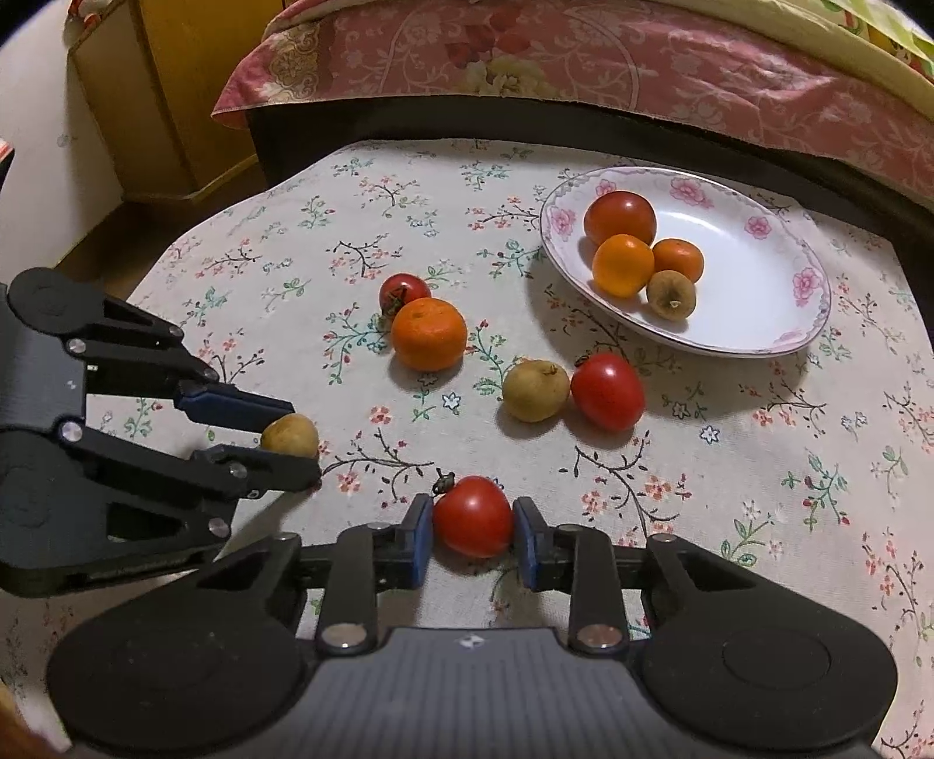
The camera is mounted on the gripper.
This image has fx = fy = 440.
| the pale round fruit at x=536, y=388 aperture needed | 28 mm. |
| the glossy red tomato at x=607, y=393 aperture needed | 34 mm. |
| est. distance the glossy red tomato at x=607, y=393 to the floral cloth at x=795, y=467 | 103 mm. |
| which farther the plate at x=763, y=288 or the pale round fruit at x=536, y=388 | The plate. |
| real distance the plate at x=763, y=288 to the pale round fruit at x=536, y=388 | 171 mm. |
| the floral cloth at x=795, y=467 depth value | 161 mm. |
